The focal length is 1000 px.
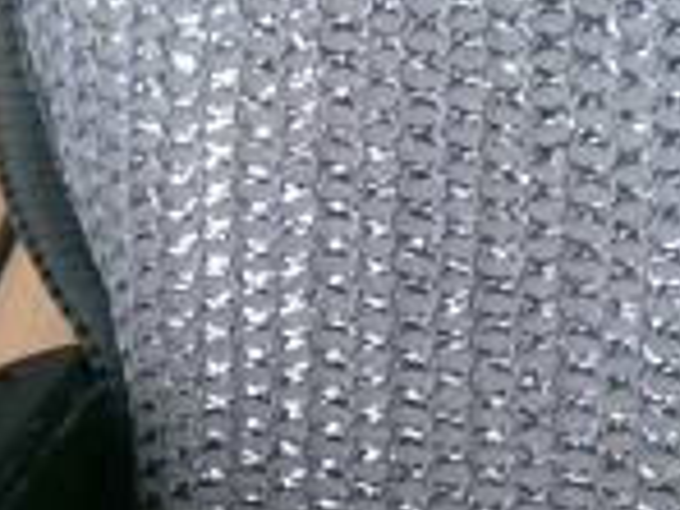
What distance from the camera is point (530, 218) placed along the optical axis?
81 mm

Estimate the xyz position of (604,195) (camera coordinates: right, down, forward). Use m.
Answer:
(0.021, -0.005, 0.080)

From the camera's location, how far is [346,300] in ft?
0.268

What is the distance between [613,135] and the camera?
0.080 m

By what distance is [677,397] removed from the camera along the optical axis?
0.078 meters

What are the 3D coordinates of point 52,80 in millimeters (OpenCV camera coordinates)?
(-24, -14, 85)

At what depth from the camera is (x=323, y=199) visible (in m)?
0.082

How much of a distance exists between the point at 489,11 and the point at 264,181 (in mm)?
22

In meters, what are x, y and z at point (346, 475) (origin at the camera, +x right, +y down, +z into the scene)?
(0.001, 0.018, 0.081)

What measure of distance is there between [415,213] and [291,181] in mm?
10

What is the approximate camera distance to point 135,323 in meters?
0.084

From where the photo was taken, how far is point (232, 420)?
0.082 meters

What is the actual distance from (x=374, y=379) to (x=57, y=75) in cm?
3.6

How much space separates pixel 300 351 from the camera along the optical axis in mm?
82

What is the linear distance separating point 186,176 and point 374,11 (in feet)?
0.066

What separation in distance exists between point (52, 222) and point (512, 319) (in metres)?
0.039

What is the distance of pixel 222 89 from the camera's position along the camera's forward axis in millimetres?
82
